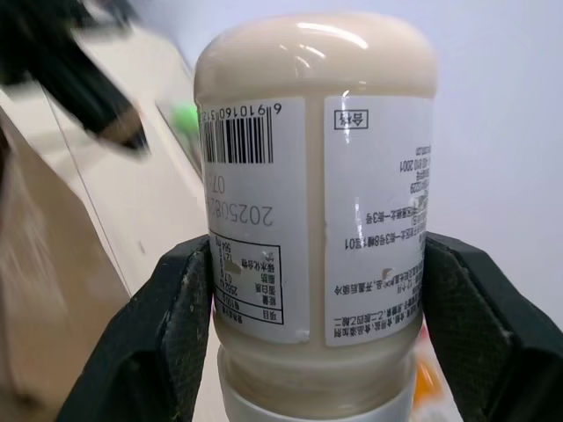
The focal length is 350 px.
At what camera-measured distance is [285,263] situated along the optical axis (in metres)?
0.07

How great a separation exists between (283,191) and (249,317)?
3.0 cm

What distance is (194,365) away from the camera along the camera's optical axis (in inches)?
2.95

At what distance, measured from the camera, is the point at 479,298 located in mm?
64

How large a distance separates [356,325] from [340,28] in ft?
0.20

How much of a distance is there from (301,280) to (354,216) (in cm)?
1.7

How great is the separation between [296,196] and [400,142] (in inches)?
0.96

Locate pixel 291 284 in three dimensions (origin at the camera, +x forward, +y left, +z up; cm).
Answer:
(7.1, -0.3, -1.5)

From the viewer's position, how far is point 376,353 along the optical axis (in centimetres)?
7.5

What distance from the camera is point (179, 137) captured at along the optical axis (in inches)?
20.26

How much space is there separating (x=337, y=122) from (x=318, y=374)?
0.173ft

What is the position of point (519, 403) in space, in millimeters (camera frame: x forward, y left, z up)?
(59, -42, -33)

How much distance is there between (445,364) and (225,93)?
7.7cm

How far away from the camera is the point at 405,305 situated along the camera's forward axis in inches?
3.05

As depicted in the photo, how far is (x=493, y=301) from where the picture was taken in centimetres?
6.2

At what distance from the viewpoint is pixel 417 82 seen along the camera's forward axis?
7.2cm

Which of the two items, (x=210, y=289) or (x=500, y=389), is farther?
(x=210, y=289)

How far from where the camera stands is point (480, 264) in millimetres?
72

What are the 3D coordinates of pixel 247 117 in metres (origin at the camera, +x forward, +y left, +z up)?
(0.069, 0.006, 0.019)

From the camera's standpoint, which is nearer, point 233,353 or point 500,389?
point 500,389
